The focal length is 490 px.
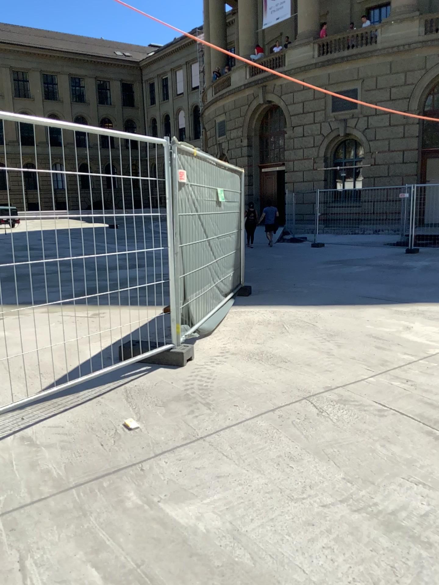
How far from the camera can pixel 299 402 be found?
11.6 ft

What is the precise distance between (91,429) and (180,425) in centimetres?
58

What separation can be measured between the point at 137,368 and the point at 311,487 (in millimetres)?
2150

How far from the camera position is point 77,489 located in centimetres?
251

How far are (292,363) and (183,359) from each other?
3.30 feet

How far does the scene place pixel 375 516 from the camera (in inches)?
88.4

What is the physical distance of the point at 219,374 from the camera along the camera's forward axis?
4117mm

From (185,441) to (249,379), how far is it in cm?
112

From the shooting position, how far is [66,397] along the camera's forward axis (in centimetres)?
369

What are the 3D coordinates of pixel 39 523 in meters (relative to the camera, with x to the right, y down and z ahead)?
(-0.84, 1.08, 2.25)

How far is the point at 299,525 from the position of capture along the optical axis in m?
2.20

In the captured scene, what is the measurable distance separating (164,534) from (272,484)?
2.09 feet

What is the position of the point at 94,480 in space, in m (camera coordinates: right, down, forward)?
(-0.67, 1.01, 2.59)

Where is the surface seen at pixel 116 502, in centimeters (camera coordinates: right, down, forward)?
(-51, 104, 239)

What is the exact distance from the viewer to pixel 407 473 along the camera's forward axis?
258 centimetres

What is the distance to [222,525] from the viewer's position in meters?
2.21

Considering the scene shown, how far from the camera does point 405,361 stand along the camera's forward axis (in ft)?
14.4
